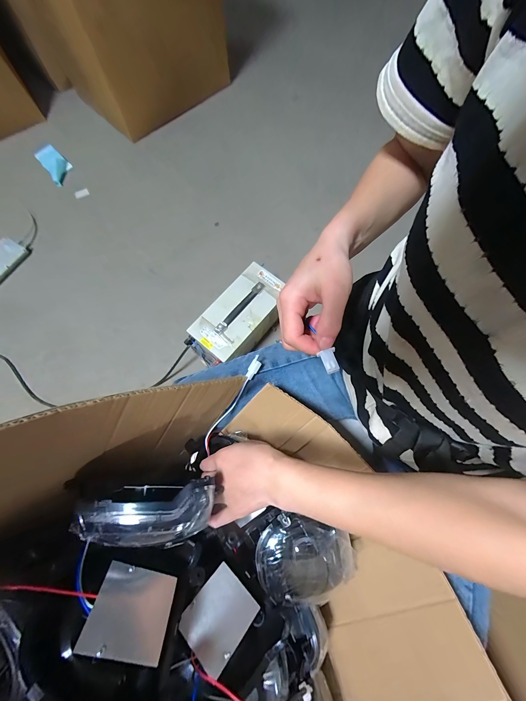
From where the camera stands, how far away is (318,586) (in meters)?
0.340

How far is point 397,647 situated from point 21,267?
1.404 meters

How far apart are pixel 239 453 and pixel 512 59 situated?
34.1cm

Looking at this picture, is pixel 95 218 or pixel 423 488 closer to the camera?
pixel 423 488

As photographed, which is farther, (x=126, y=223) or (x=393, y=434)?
(x=126, y=223)

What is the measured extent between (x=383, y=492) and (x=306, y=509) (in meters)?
0.069

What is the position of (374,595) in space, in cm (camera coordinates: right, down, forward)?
(15.1, 33.2, 34.8)

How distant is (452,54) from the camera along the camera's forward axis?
18.1 cm

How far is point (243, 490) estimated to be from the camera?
267mm

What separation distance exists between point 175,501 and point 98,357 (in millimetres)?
746

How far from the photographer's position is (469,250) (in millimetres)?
156

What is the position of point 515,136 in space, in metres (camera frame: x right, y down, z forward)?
(0.130, -0.110, 0.132)

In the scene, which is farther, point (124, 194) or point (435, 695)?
point (124, 194)

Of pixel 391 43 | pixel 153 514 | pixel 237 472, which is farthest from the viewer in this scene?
pixel 391 43

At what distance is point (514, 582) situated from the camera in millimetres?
149

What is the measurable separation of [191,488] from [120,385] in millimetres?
655

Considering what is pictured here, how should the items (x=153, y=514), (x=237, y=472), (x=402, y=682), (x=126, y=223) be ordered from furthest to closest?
(x=126, y=223), (x=402, y=682), (x=237, y=472), (x=153, y=514)

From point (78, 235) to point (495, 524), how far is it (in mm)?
1845

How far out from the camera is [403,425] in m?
0.324

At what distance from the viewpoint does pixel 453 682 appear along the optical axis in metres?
0.267

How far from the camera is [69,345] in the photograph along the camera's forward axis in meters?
0.835

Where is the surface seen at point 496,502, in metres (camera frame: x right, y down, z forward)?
(0.155, 0.101, 0.170)

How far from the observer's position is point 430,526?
0.177 metres
